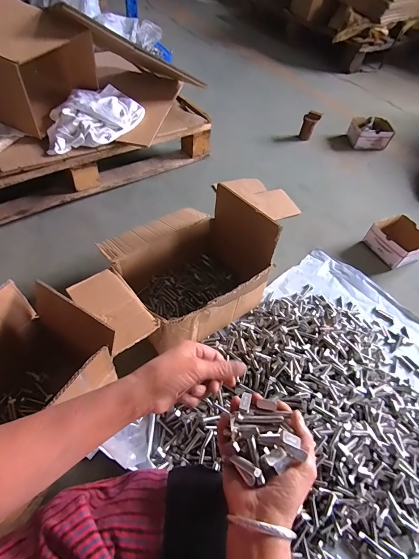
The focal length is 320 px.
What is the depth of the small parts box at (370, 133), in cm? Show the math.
Edges: (346, 133), (395, 133)
Real span ≈ 23.3 cm
Span in the image = 395 − 346 = 49 px
Distance = focal length × real span ÷ span in the image = 320 × 23.3 ÷ 49 = 152.2 cm
